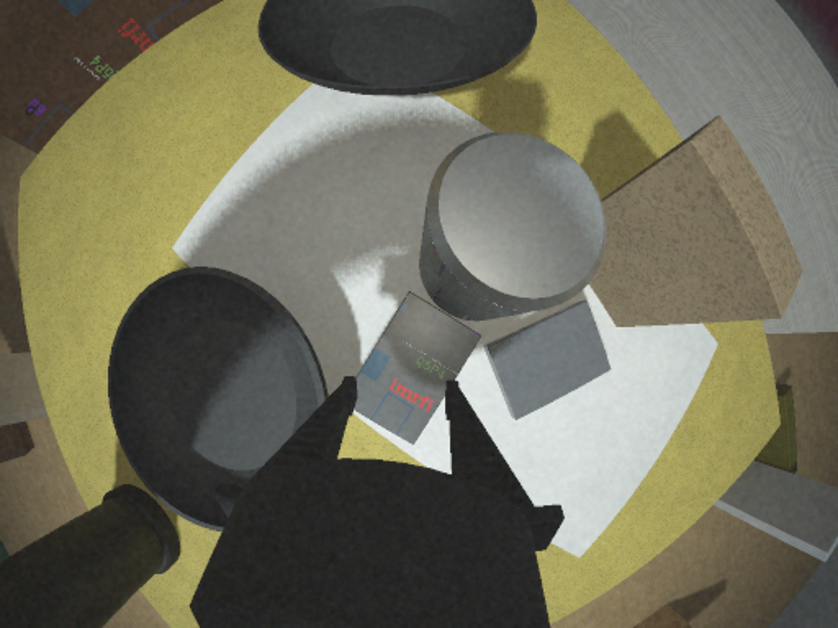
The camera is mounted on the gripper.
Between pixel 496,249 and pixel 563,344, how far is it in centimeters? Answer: 13 cm
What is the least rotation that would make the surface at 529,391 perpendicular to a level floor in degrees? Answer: 90°
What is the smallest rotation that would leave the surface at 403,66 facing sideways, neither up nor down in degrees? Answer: 90°
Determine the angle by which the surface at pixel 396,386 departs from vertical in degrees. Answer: 90°
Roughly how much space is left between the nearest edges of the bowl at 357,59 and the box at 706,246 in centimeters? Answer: 11 cm
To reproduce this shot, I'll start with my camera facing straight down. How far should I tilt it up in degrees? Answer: 4°
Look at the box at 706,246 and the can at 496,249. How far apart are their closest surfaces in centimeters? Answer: 3 cm
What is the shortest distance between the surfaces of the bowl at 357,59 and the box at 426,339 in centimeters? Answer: 12 cm
